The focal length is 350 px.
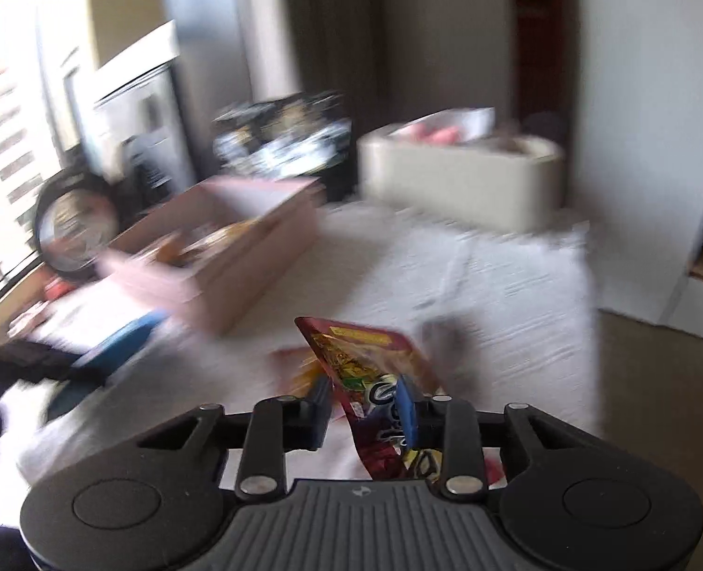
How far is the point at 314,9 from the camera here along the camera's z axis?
484mm

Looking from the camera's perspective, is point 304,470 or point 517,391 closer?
point 304,470

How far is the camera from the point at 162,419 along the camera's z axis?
0.732ft

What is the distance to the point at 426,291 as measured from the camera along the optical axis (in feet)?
1.035

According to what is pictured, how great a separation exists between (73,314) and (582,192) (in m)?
1.143

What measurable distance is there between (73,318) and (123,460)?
422 mm

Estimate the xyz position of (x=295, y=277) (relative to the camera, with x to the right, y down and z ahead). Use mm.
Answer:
(-57, -8, 355)

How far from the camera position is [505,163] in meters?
0.326

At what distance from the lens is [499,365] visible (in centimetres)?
23.8

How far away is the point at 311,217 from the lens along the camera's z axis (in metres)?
0.392

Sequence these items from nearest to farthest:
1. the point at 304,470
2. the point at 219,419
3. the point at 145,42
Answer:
the point at 219,419
the point at 304,470
the point at 145,42

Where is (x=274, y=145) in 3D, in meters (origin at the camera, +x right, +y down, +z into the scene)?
(-0.116, -0.212, 0.489)

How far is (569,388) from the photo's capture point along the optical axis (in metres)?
0.211

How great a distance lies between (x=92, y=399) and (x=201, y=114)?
2.457ft

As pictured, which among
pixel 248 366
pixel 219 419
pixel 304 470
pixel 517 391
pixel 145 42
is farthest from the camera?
pixel 145 42

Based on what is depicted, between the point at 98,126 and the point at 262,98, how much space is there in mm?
958

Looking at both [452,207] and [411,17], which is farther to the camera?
[411,17]

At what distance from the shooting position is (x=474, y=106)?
28.69 inches

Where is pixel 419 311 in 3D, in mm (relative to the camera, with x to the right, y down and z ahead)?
(58, 22, 295)

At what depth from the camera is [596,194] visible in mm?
774

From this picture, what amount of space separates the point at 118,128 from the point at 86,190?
0.924ft

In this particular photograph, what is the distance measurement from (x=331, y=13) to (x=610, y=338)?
1.140m

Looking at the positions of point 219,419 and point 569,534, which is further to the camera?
point 219,419
